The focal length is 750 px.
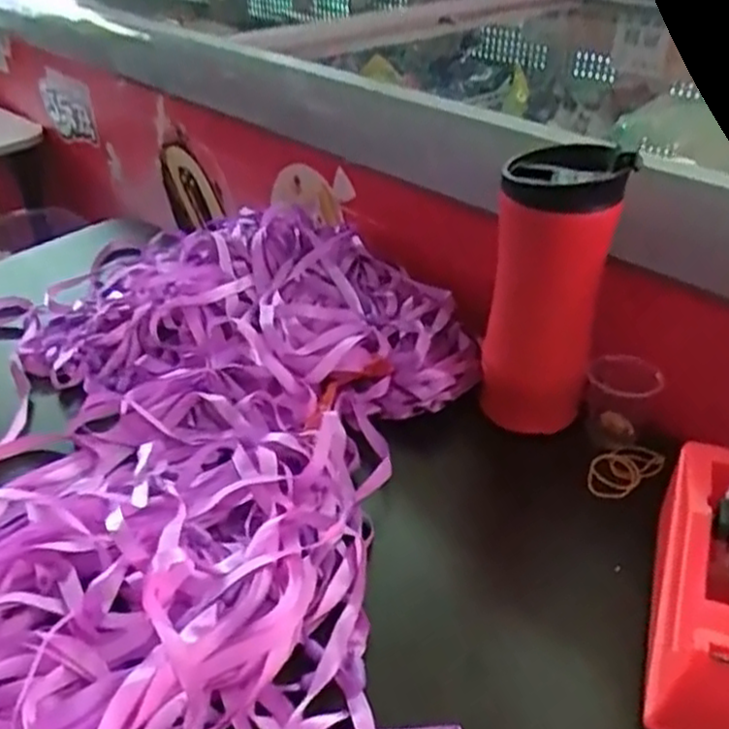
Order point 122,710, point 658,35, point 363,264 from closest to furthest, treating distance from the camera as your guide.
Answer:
1. point 122,710
2. point 363,264
3. point 658,35

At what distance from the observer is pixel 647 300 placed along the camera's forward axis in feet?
1.680

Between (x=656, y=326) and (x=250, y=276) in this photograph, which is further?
(x=250, y=276)

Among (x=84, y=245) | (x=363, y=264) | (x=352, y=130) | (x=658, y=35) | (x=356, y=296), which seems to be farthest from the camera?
(x=658, y=35)

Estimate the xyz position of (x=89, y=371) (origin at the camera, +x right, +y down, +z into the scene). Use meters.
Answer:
(-0.219, 0.006, 0.595)

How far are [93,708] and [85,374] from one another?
30.8 cm

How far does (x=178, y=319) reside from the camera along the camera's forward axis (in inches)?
23.57

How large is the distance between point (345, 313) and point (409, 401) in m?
0.087

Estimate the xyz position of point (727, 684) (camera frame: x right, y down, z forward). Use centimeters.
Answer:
(15.5, 13.7, 31.9)

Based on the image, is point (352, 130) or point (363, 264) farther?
point (352, 130)

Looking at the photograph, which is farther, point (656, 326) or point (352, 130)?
point (352, 130)

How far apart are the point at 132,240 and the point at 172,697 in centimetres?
55.5

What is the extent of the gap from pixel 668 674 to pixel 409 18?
106.2 cm

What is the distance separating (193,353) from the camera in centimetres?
57.8

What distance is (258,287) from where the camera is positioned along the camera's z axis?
61.4cm

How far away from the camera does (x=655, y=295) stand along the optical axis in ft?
1.674

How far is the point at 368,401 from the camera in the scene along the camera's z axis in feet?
1.774

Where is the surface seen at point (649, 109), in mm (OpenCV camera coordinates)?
(342, -307, 896)

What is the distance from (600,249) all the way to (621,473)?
0.158 metres

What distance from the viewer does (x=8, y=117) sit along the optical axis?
149.9cm

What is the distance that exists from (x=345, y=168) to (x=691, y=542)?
49.2cm

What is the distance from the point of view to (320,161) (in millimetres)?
864

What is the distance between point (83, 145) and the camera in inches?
50.52
